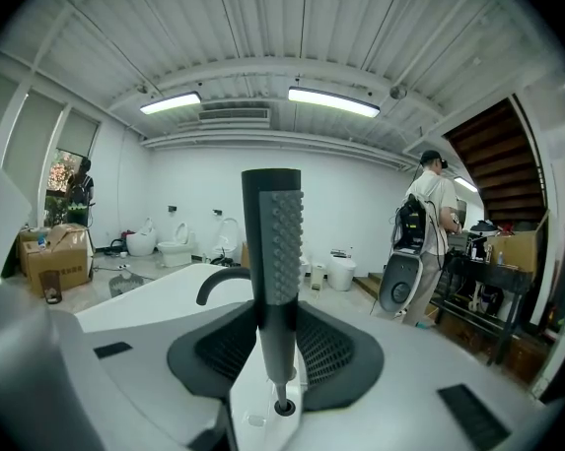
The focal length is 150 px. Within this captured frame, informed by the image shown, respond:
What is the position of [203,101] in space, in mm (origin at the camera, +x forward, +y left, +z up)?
(2554, 1766, 2864)

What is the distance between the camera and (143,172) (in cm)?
399.1

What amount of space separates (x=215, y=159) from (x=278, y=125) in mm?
2154

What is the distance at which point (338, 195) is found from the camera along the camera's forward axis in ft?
13.361

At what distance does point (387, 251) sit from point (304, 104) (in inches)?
184.77

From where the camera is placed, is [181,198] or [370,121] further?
[181,198]

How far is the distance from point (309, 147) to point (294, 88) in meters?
1.971

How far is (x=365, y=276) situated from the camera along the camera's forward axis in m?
4.091

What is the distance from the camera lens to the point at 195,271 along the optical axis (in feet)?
4.364

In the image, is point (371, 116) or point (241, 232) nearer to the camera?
point (371, 116)

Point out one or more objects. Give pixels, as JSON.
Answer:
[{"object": "dark ring", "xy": [282, 408]}]

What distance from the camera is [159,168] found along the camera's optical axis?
4141mm

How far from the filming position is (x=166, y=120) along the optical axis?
10.766 feet

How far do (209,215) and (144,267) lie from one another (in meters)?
2.273

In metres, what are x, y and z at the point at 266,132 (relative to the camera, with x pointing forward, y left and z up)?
(3.440, 0.379, 2.395)

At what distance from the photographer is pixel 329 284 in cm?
359.6

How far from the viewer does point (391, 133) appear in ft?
10.533
